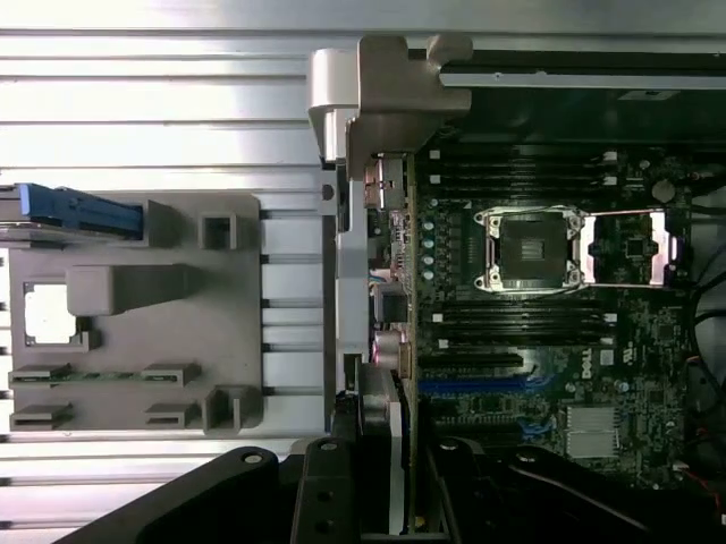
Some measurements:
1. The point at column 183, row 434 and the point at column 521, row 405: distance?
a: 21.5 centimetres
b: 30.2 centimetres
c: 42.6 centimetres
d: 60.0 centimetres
b
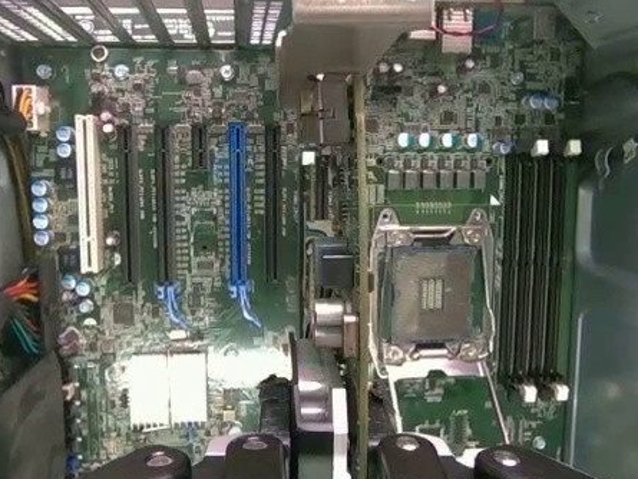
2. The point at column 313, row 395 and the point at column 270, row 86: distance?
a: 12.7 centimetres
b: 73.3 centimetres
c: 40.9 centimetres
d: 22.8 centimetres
d
